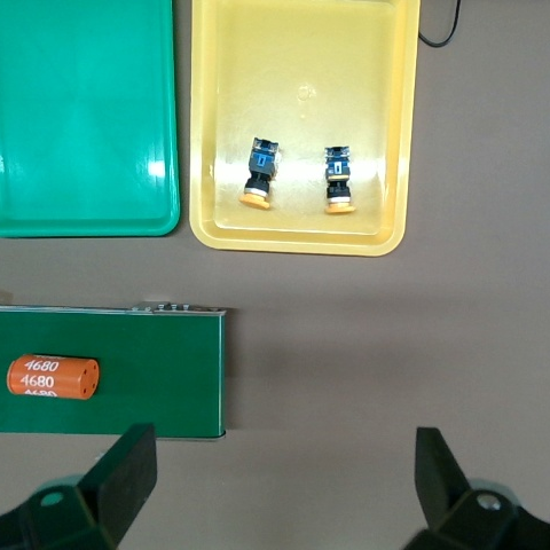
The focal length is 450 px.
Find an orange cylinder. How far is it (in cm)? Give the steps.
Location: (34, 375)
Edges: (51, 397), (54, 357)
Size in pixels = sqrt((54 - 51)^2 + (397 - 357)^2) = 40 px
Actual size: about 4.4 cm
Distance from the camera = focal length * actual size / size in pixels = 450 * 4.4 / 40 = 49.5 cm
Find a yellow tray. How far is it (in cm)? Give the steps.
Location: (307, 75)
Edges: (192, 124), (411, 128)
Size in pixels = sqrt((411 - 192)^2 + (128 - 124)^2) = 219 px
Actual size: about 26.3 cm
Distance from the camera = focal length * actual size / size in pixels = 450 * 26.3 / 219 = 54.0 cm
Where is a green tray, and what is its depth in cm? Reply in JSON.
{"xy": [68, 79], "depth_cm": 54.3}
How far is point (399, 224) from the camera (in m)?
0.55
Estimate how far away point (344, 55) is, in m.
0.55
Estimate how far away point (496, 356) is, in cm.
59.8
